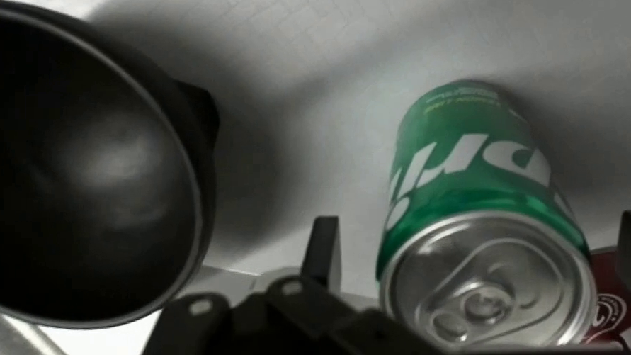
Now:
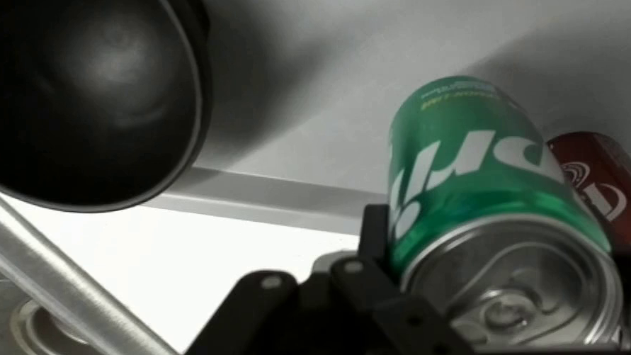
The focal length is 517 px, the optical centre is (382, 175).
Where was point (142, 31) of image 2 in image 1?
[148, 127]
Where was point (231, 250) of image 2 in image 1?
hidden
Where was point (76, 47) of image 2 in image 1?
[77, 141]
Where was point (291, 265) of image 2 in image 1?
out of view
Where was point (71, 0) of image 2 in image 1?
[74, 95]
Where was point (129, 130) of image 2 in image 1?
[127, 228]
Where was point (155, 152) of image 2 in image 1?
[152, 258]
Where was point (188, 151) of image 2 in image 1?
[185, 272]
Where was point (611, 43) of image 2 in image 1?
out of view
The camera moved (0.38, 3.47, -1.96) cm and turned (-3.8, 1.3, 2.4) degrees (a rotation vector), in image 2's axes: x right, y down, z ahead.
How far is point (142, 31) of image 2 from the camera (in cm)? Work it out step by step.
Same point in image 1: (148, 127)
Lens distortion: small
Without the rotation = (148, 127) rotated by (3.8, -1.3, -2.4) degrees = (129, 102)
Parallax in y = 102 − 31 = 71 px
Pixels from centre = 102 − 175 = -73 px
Depth = (focal length × move down − pixels from centre × move ahead) ÷ parallax = (517 × 3.47 − (-73) × (-1.96)) ÷ 71 = (1793.99 − 143.08) ÷ 71 = 1650.91 ÷ 71 = 23.3 cm
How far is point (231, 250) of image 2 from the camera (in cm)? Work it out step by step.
Same point in image 1: hidden, so can't triangulate
Depth by eye ≈ 30.8 cm
